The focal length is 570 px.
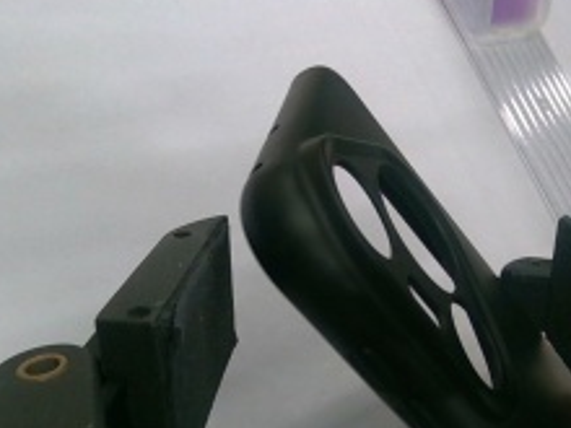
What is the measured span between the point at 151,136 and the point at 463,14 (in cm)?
23.0

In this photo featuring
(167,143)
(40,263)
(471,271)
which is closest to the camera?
(471,271)

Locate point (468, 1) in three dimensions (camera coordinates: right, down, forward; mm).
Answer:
(118, -136, 360)

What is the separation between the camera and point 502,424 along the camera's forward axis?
0.330 feet

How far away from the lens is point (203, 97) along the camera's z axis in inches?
9.34

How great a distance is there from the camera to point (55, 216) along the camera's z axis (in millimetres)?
190

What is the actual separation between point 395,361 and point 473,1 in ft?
1.096

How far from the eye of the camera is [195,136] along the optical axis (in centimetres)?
22.8

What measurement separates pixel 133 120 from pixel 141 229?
44 millimetres

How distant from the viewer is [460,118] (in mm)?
310

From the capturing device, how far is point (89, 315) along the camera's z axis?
0.181m

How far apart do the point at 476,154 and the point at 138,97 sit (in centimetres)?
17.9

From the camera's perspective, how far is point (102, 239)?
0.194 metres

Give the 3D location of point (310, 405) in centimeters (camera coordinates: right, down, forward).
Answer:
(0.9, 7.0, 20.0)

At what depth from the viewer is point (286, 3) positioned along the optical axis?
0.931 feet

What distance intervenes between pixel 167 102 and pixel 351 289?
16.3cm

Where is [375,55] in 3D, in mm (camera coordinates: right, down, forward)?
(47, -83, 298)

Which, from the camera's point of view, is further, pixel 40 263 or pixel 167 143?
pixel 167 143

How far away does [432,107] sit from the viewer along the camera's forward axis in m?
0.302

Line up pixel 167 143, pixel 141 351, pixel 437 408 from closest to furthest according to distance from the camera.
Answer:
pixel 141 351, pixel 437 408, pixel 167 143

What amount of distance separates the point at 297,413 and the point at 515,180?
0.191 metres

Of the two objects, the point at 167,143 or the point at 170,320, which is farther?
the point at 167,143

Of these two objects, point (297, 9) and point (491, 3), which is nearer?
point (297, 9)
